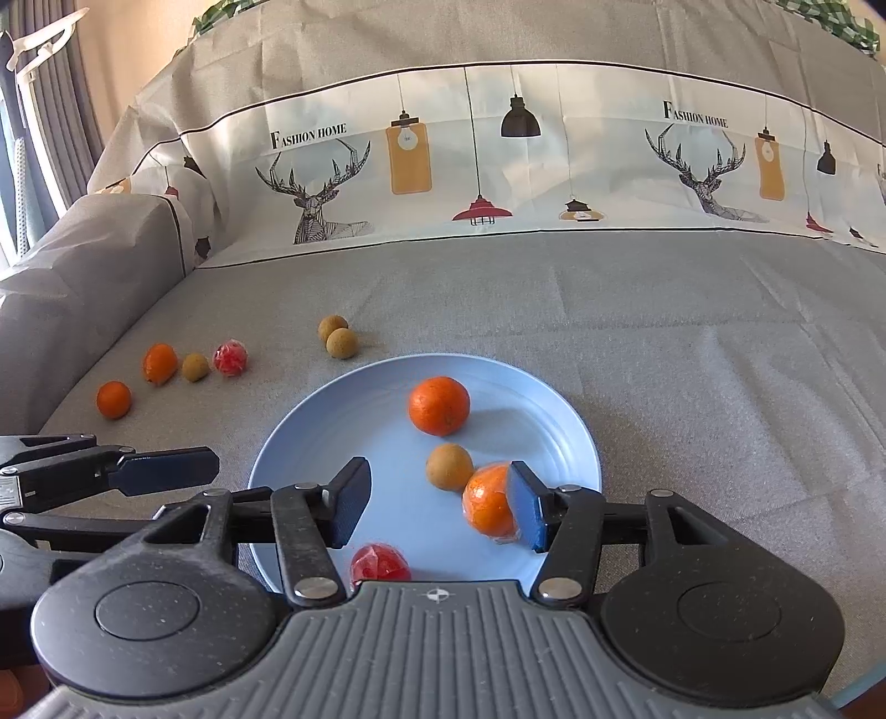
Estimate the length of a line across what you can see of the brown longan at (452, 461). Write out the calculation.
True size ≈ 2.6 cm
Opposite edges: (437, 488), (461, 447)
Apparent size = √((461 - 437)² + (488 - 447)²) = 48 px
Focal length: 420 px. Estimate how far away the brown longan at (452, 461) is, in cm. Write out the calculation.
Distance from the camera = focal length × true size / apparent size = 420 × 2.6 / 48 = 22.8 cm
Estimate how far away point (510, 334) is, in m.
0.35
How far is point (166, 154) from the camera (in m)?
0.54
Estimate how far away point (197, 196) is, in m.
0.55
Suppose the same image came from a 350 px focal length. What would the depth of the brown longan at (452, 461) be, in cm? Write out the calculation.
Distance from the camera = focal length × true size / apparent size = 350 × 2.6 / 48 = 19.0 cm
